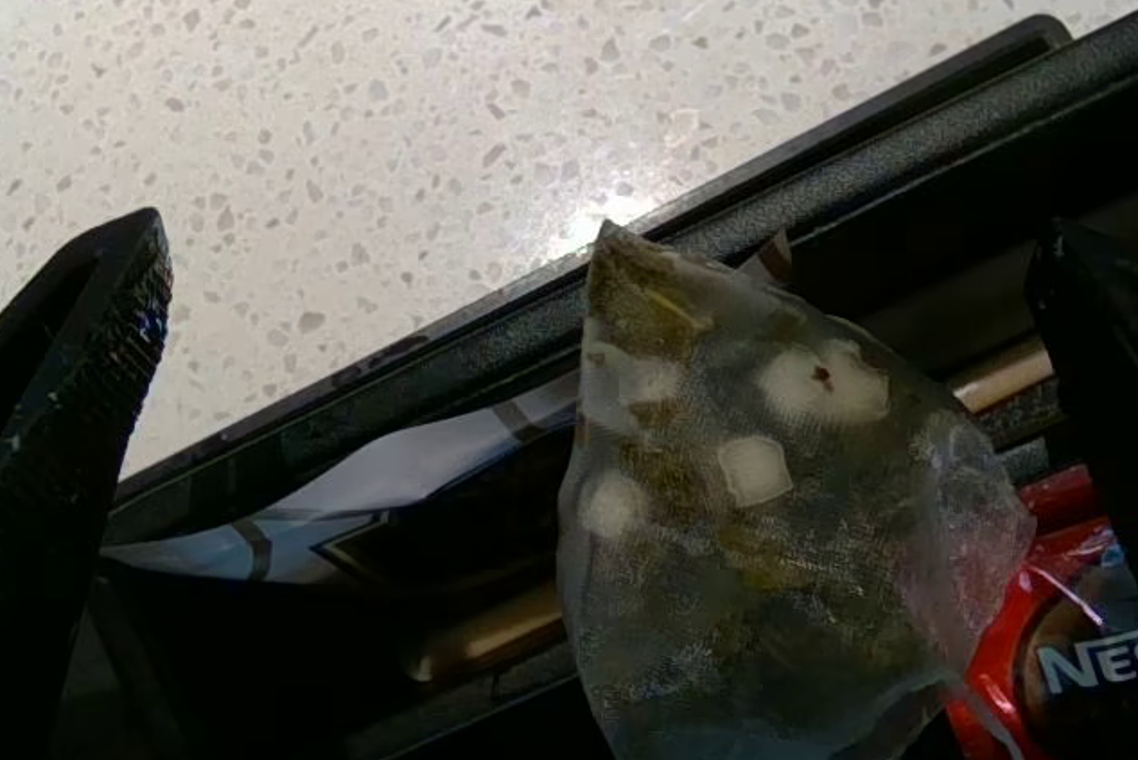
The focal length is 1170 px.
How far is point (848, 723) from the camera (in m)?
0.11
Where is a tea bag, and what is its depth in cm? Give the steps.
Position in the image: (796, 523)
Endpoints: (587, 316), (900, 750)
Span in pixels = √((900 - 587)² + (750 - 316)²) = 535 px
Real span ≈ 5.1 cm
Distance = focal length · real span / span in pixels = 1170 · 5.1 / 535 = 11.2 cm
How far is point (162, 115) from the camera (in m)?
0.25
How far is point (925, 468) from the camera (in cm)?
10.9
